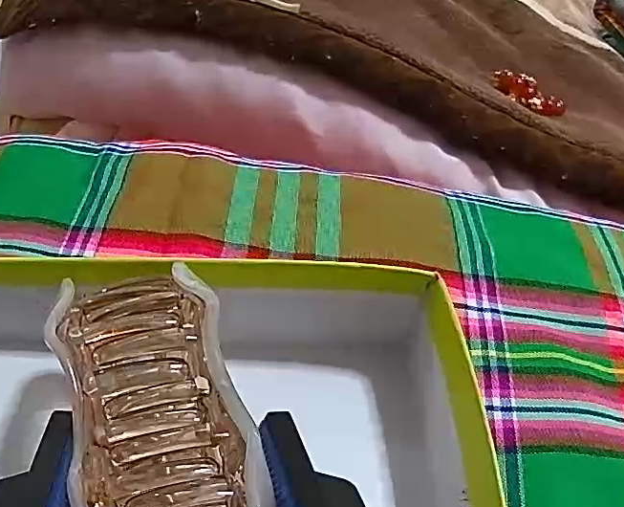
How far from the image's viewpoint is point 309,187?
224 mm

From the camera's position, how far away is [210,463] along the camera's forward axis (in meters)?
0.097

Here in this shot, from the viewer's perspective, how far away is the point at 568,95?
1.279 ft

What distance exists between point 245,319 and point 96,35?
0.857 feet

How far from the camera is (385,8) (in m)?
0.368

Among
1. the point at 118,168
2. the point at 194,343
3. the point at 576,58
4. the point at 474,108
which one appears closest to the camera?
the point at 194,343

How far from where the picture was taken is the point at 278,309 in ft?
0.530

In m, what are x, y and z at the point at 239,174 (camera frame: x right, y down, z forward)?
(-0.028, -0.030, 0.225)

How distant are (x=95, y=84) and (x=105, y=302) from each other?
26.3 centimetres

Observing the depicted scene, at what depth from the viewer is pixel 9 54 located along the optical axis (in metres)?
0.367

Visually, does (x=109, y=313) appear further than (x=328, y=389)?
No

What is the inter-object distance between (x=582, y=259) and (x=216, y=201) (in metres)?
0.144

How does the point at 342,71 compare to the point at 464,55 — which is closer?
the point at 342,71

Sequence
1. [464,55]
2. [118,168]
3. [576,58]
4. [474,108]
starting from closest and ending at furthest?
[118,168], [474,108], [464,55], [576,58]

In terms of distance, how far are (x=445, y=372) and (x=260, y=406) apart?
0.169ft

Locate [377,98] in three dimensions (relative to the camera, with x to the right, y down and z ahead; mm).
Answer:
(39, -86, 321)

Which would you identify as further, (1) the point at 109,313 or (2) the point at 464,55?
(2) the point at 464,55

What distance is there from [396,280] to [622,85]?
37.3 cm

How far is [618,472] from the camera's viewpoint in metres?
0.154

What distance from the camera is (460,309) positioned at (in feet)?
0.628

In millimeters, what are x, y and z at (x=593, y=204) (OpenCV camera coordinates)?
(161, -28, 305)

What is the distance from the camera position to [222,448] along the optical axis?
100 millimetres

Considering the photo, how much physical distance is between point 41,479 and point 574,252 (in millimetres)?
205
